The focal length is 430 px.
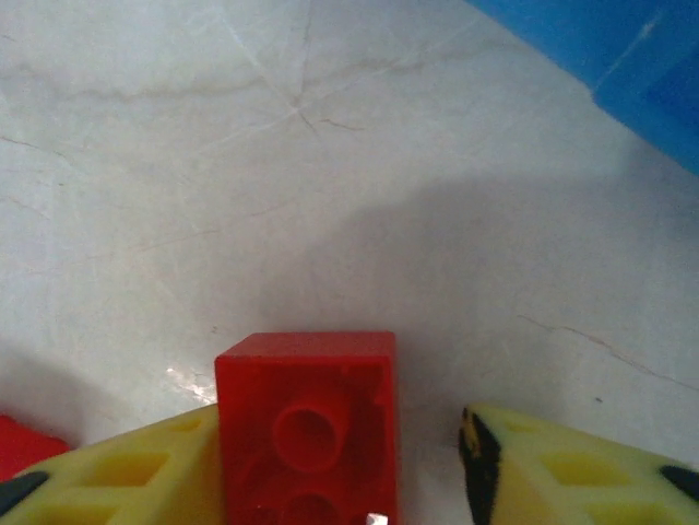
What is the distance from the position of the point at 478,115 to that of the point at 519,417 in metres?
0.060

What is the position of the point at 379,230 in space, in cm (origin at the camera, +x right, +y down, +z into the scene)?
(0.8, -0.7, 9.3)

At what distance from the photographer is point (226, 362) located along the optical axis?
0.252 ft

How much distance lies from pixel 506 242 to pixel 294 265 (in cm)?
4.6

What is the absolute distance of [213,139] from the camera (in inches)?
3.83

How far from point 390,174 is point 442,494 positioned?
0.236 ft

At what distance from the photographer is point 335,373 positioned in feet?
0.248

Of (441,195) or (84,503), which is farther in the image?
(441,195)

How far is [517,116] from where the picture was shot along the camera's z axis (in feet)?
0.283

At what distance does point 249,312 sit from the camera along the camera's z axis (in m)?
0.100

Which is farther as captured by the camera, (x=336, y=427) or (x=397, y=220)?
(x=397, y=220)

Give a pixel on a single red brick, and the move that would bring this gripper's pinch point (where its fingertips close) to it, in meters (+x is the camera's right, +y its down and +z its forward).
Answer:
(307, 420), offset (-0.008, -0.008, -0.018)

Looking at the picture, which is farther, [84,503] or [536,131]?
[536,131]

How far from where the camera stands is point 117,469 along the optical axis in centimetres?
7.0

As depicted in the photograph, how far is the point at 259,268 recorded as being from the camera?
3.87 inches

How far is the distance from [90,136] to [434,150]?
0.081 m

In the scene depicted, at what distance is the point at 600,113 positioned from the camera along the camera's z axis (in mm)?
83

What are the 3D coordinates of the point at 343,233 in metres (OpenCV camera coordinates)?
(0.000, -0.007, 0.094)
